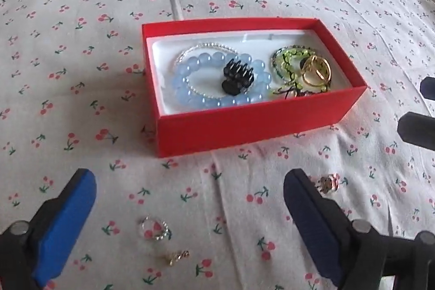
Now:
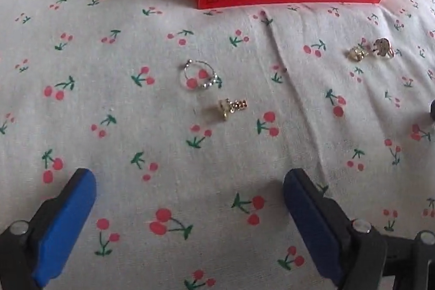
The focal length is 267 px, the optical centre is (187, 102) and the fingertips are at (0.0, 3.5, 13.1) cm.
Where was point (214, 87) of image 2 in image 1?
[165, 239]
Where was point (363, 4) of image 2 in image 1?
[320, 129]
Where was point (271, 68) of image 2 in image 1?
[214, 220]
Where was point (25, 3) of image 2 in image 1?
[9, 129]
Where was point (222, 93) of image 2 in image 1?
[170, 244]
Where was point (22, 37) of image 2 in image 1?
[10, 170]
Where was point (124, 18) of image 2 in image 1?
[95, 171]
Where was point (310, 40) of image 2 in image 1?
[254, 188]
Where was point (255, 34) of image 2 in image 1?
[204, 189]
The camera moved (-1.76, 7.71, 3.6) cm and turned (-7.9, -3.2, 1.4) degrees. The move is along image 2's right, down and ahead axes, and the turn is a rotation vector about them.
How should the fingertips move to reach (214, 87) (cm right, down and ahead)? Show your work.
Match in image 1: (165, 239)
Lens distortion: too large to triangulate
Depth by eye ≈ 13.9 cm
Right of the camera = (x − centre x) × depth / focal length = (214 − 187) × 13.9 / 267 = 1.4 cm
Down from the camera = (y − centre y) × depth / focal length = (87 − 102) × 13.9 / 267 = -0.8 cm
Offset = (right, down, depth) − fingertips = (1.4, -0.8, 13.9) − (0.0, 3.5, 13.1) = (1.4, -4.3, 0.8) cm
If I closed now, would that point be between the fingertips? no
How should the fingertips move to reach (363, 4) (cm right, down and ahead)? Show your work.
Match in image 1: (320, 129)
Lens distortion: too large to triangulate
Depth by eye ≈ 17.9 cm
Right of the camera ≈ 14.9 cm
Down from the camera ≈ -8.4 cm
Offset = (right, down, depth) − fingertips = (14.9, -8.4, 17.9) − (0.0, 3.5, 13.1) = (14.9, -11.9, 4.8) cm
If I closed now, would that point be between the fingertips? no
